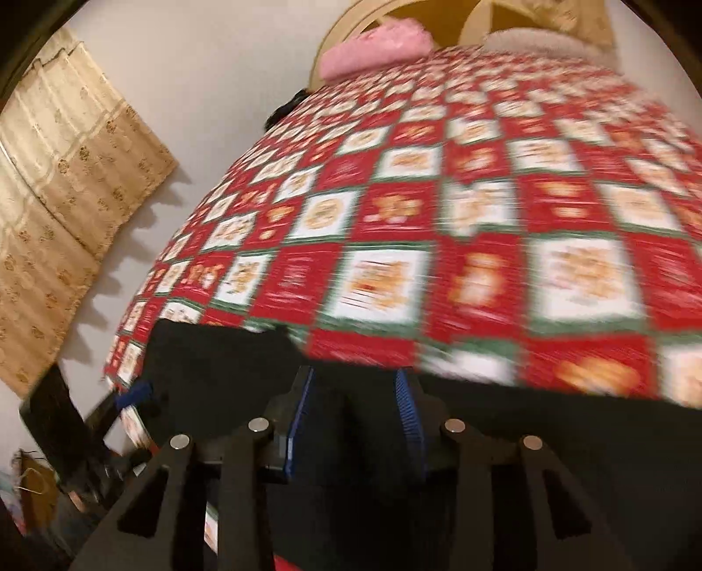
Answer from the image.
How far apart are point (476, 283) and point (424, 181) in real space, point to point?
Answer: ~157 mm
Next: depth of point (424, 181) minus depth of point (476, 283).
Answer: About 95 mm further away.
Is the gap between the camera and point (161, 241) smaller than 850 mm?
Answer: No.
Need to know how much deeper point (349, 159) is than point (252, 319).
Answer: Around 116 mm deeper.
